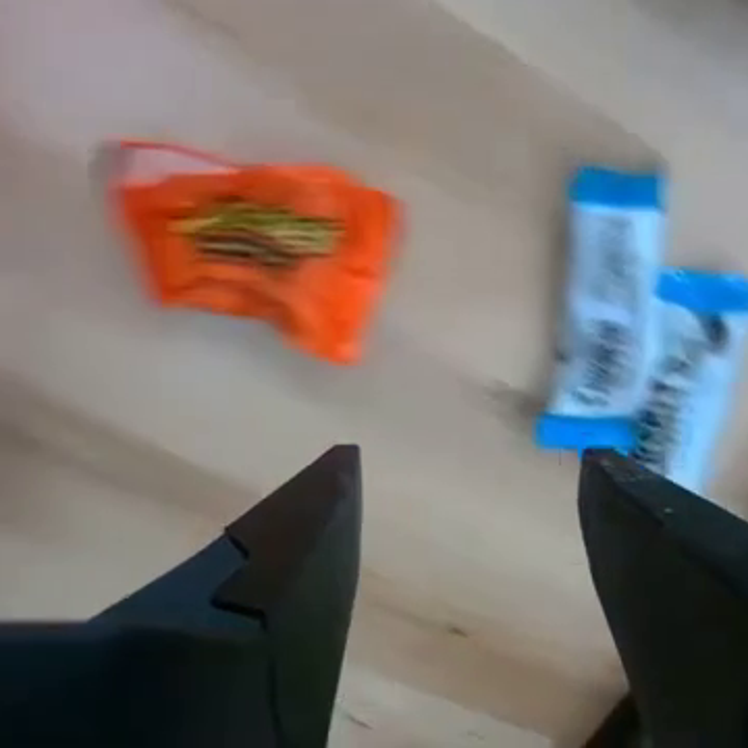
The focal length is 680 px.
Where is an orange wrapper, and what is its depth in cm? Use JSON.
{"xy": [264, 237], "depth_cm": 19.2}
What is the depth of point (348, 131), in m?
0.20
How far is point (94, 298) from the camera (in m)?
0.21
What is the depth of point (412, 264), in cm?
21.3
